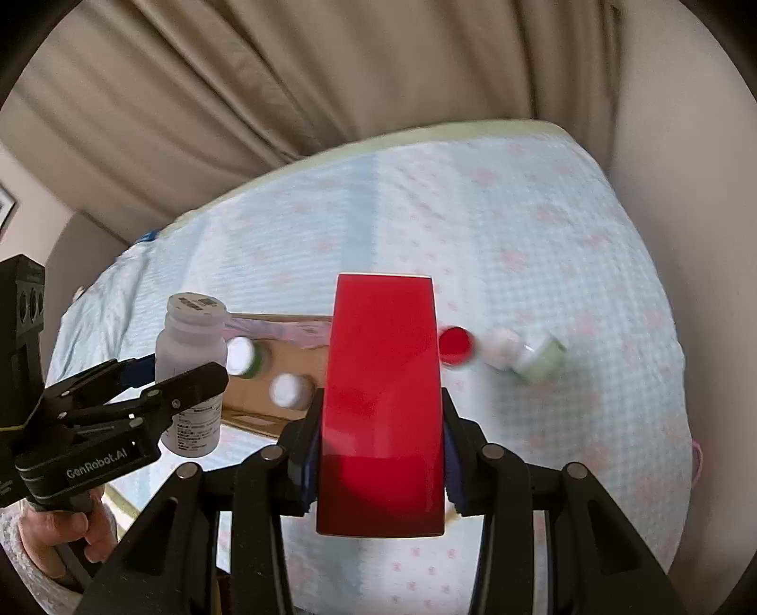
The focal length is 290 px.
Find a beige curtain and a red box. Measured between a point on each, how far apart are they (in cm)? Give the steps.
Beige curtain: at (330, 71), depth ≈ 52.4 cm
Red box: at (383, 402), depth ≈ 10.1 cm
Offset in the image plane ≈ 63.8 cm
Depth offset = 52.4 - 10.1 = 42.3 cm
Distance = √(offset in the image plane² + depth offset²) = √(63.8² + 42.3²) = 76.5 cm
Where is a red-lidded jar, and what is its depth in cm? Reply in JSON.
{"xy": [454, 346], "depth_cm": 35.6}
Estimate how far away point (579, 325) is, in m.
0.330
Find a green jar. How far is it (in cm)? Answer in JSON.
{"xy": [540, 360], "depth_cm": 33.4}
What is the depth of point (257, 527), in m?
0.048
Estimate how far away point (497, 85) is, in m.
0.508
